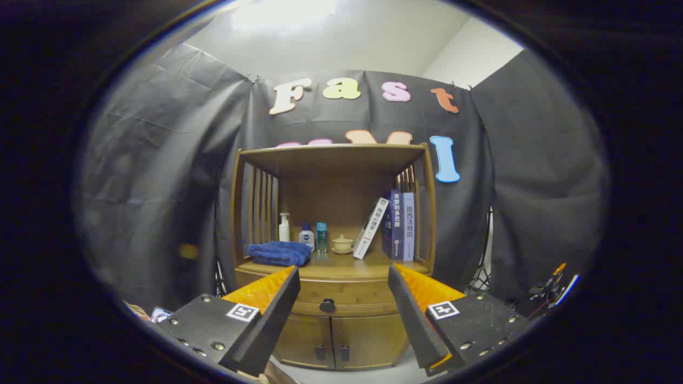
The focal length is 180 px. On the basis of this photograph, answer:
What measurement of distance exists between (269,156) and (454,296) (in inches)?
22.20

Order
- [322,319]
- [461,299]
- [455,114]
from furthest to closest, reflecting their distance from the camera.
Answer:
[455,114] > [322,319] > [461,299]

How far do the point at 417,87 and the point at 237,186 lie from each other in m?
1.357

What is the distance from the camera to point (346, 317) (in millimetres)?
338

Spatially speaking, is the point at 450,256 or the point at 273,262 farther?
the point at 450,256

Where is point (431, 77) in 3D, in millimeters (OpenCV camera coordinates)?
(791, -1198, 1109)

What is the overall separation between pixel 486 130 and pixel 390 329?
142.4 centimetres

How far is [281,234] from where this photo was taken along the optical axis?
2.193 feet

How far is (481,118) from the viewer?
2.996 feet

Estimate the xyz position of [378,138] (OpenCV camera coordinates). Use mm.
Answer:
(199, -337, 924)

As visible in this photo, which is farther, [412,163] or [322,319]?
[412,163]

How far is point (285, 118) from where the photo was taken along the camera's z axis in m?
0.976

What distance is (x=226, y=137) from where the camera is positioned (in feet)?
2.684

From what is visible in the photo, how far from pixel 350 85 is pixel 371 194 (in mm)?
931

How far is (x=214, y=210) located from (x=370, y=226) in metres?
0.770

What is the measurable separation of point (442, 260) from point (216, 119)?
1.531 metres

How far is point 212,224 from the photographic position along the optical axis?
0.715 meters

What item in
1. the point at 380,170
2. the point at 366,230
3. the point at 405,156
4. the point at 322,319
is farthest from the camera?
the point at 380,170

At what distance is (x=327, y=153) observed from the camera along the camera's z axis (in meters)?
0.514

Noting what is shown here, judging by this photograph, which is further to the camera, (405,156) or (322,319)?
(405,156)

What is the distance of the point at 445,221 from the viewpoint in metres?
0.784

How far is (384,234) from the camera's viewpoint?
658 millimetres

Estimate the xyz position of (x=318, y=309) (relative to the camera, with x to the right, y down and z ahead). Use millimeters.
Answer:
(-60, 333, 345)
